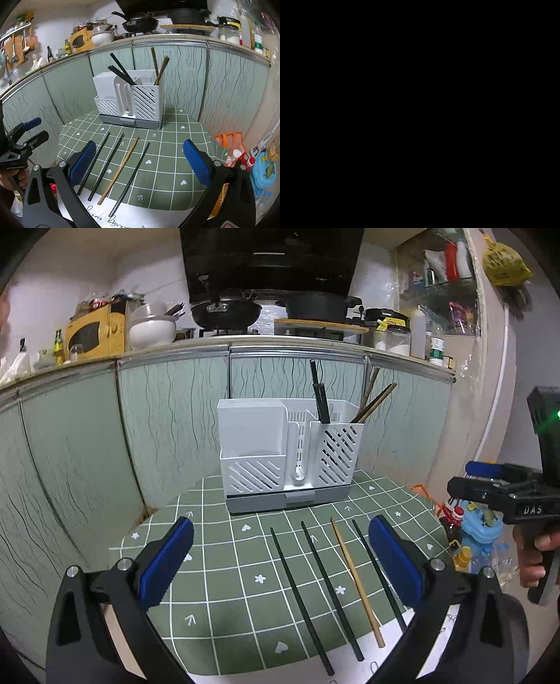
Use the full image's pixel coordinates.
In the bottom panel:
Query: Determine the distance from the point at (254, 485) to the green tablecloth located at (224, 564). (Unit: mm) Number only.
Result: 140
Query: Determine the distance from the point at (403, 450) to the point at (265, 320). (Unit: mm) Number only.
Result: 987
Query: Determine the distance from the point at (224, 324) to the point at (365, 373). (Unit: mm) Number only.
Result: 609
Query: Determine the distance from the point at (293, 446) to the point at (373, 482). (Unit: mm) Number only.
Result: 261
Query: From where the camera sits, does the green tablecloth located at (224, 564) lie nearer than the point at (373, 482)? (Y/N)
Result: Y
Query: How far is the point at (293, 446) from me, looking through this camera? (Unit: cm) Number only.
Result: 34.4
